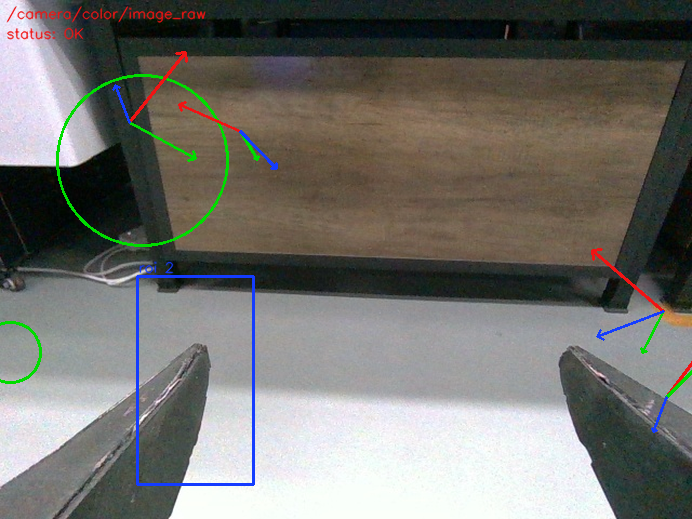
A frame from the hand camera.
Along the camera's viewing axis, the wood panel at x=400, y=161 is 792 millimetres out.
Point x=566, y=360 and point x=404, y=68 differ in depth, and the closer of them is point x=566, y=360.
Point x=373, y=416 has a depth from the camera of 721 millimetres.
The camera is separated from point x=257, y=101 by 753 millimetres.
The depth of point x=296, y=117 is 764 millimetres.
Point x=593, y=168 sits 776 millimetres from the camera.
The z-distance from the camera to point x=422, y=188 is 816 millimetres.
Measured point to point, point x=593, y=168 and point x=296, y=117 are 543 millimetres apart.
